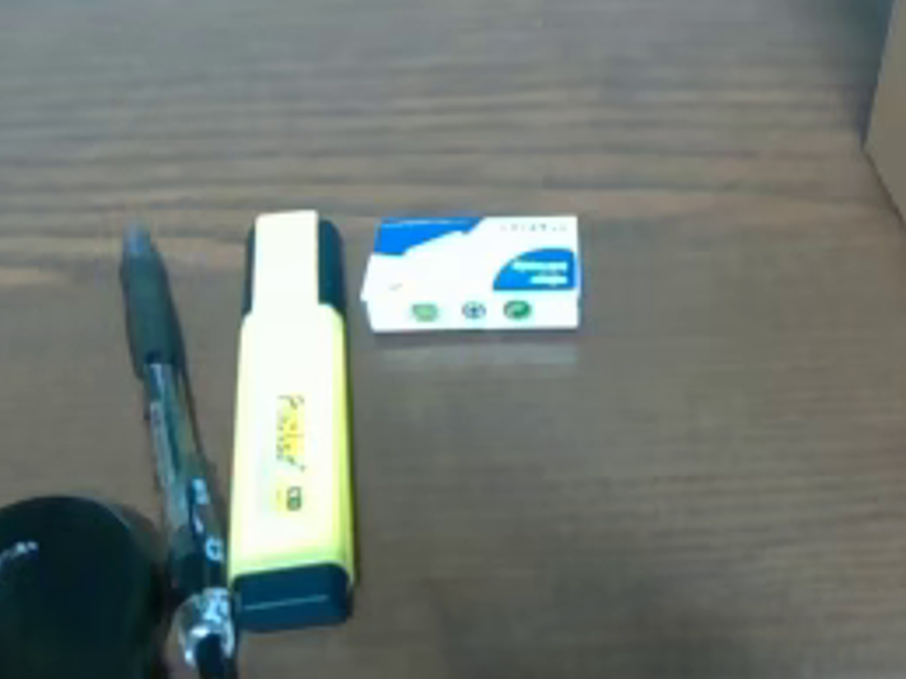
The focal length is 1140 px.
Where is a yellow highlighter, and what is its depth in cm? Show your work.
Location: (288, 439)
Edges: (236, 420), (348, 420)
Apparent span = 348 - 236 = 112 px
Physical span ≈ 2.5 cm
Depth = focal length * physical span / apparent span = 1140 * 2.5 / 112 = 25.4 cm
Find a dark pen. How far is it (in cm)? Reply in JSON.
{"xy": [148, 309], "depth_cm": 28.3}
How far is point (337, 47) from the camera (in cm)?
36.6
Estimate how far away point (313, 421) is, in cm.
25.2
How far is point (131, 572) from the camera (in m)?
0.228
